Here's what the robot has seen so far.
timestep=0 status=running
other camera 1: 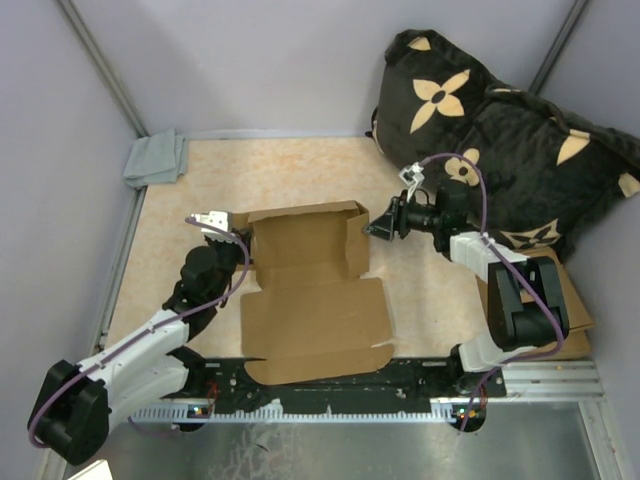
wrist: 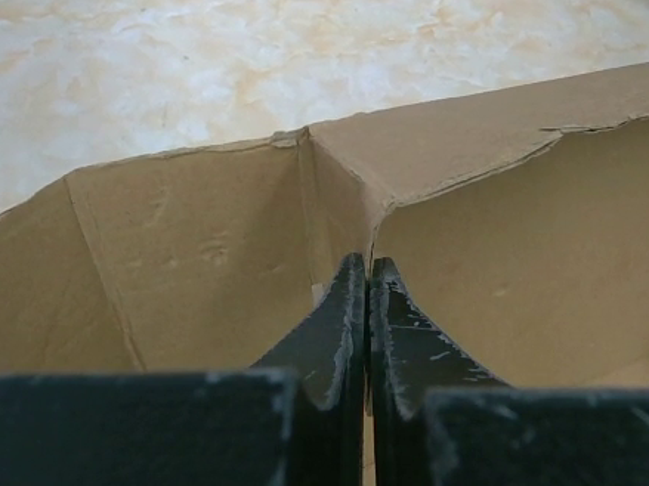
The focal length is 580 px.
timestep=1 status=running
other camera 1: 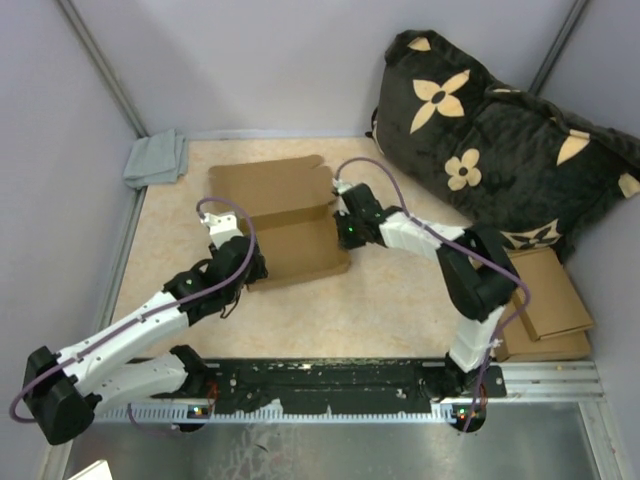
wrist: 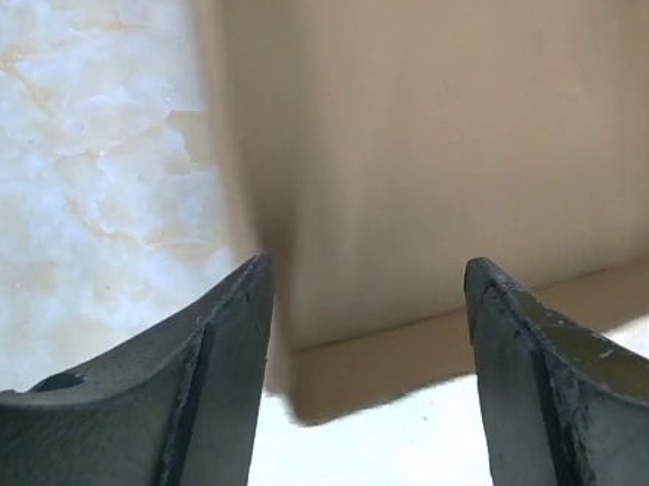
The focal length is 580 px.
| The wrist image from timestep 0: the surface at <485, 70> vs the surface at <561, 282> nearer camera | the surface at <561, 282> |
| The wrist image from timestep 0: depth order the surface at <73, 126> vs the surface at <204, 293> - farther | the surface at <73, 126> |
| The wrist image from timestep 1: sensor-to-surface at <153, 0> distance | 0.265 m |
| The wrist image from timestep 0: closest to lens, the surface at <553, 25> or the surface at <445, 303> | the surface at <445, 303> |
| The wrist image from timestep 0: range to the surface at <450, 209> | 0.205 m |
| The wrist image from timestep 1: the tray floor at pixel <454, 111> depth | 0.264 m |
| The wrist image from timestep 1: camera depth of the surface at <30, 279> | 0.261 m |
